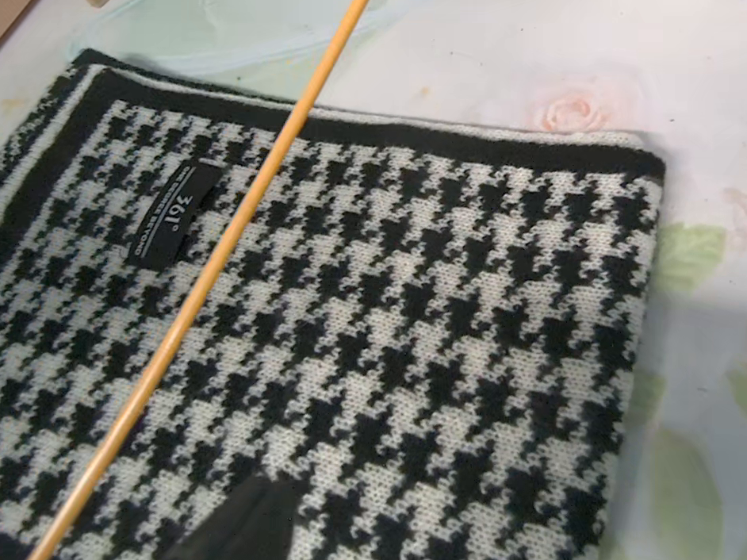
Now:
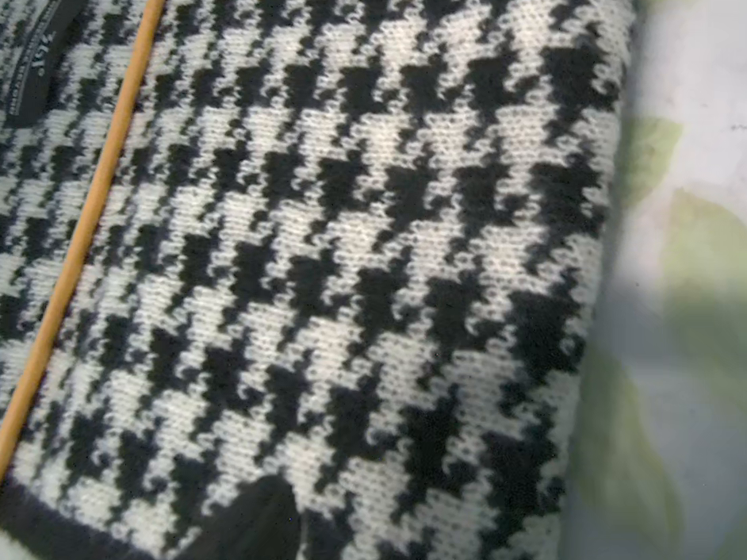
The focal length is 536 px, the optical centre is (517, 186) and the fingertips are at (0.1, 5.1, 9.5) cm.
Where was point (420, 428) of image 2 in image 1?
out of view
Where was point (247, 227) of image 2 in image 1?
[366, 402]
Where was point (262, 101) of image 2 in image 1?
[382, 305]
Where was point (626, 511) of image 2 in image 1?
out of view
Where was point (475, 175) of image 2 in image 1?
[542, 399]
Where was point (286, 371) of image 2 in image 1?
[392, 520]
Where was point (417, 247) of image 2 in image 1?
[498, 442]
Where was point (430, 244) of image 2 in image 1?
[508, 442]
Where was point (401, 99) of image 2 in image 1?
[492, 331]
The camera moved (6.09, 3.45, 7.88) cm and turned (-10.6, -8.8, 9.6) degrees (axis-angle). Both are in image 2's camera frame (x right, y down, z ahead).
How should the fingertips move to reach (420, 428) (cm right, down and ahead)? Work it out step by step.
In image 1: out of view, so can't triangulate
Estimated depth: about 11.7 cm
Right of the camera: about -2.1 cm
Down from the camera: about 4.9 cm
From the fingertips = (right, down, depth) - fingertips = (-2.1, 4.9, 11.7) - (0.1, 5.1, 9.5) = (-2.2, -0.2, 2.2) cm
If I closed now, would that point be between the fingertips? no
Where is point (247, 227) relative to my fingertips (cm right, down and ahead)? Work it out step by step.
In image 1: (366, 402)
Lens distortion: small
Corrected for the turn = (366, 402) rotated by (10.6, 8.8, -9.6) degrees = (484, 303)
Parallax in x = 484 - 247 = 237 px
Pixels from centre = 484 - 517 = -33 px
Depth = (focal length * move right - pixels from centre * move ahead) / parallax = (536 * 6.09 - (-33) * 7.88) / 237 = (3264.24 - (-260.04)) / 237 = 3524.28 / 237 = 14.9 cm
Right of the camera = (x - centre x) * depth / focal length = (247 - 517) * 14.9 / 536 = -7.5 cm
Down from the camera = (y - centre y) * depth / focal length = (227 - 186) * 14.9 / 536 = 1.1 cm
From the fingertips = (right, down, depth) - fingertips = (-7.5, 1.1, 14.9) - (0.1, 5.1, 9.5) = (-7.6, -4.0, 5.4) cm
If I closed now, would that point be between the fingertips? no
